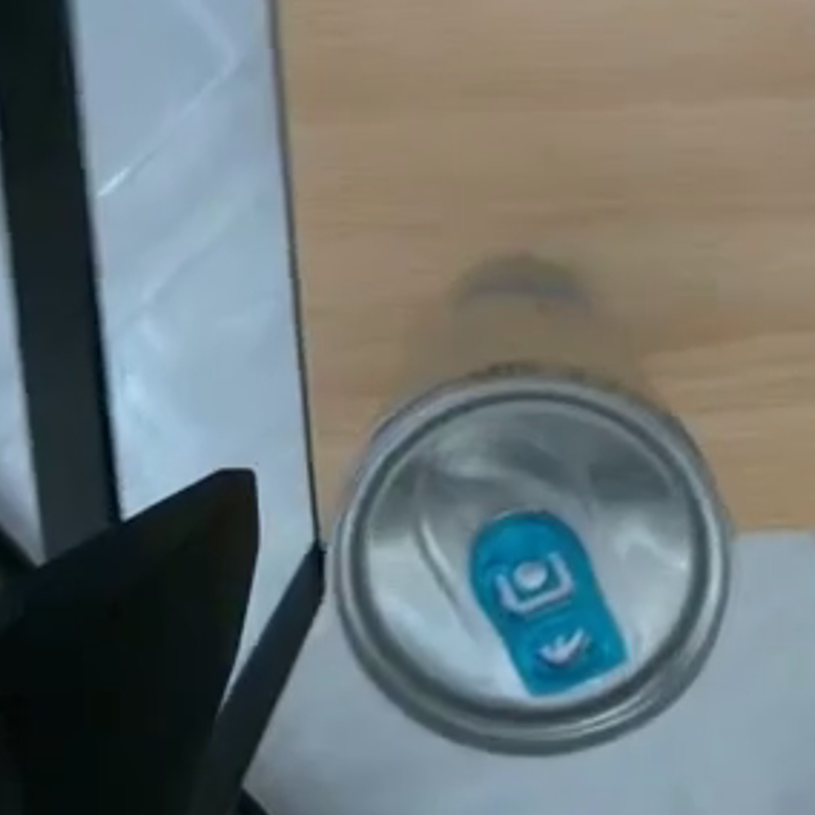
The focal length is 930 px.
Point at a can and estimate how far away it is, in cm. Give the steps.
Pixel: (535, 523)
Opposite edges: (409, 391), (647, 715)
Span in pixels = sqrt((647 - 409)**2 + (715 - 391)**2) = 402 px
Real span ~ 5.0 cm
Distance from the camera = focal length * real span / span in pixels = 930 * 5.0 / 402 = 11.6 cm
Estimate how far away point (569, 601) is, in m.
0.110
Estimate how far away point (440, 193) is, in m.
0.236
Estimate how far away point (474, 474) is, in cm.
11.4
